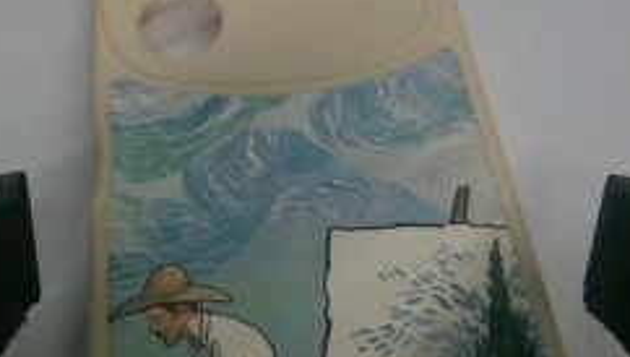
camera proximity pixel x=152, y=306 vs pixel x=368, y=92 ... Pixel x=152, y=306
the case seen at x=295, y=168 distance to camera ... 11.3 centimetres
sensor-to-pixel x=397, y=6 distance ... 13.2 centimetres
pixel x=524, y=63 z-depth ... 14.1 centimetres
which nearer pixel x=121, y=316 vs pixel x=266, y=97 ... Pixel x=121, y=316
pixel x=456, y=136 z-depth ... 11.9 centimetres
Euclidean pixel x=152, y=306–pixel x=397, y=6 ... 8.5 centimetres
